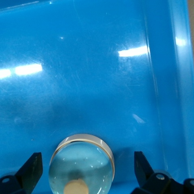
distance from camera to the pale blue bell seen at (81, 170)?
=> 13.1 cm
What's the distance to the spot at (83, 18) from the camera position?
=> 14.8 cm
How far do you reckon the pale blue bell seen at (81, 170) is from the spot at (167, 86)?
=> 10.3 cm
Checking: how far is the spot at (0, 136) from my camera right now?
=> 16.5 cm
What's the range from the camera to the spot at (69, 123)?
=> 16.0 cm
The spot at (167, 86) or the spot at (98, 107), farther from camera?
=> The spot at (98, 107)
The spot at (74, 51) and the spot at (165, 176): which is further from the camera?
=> The spot at (74, 51)
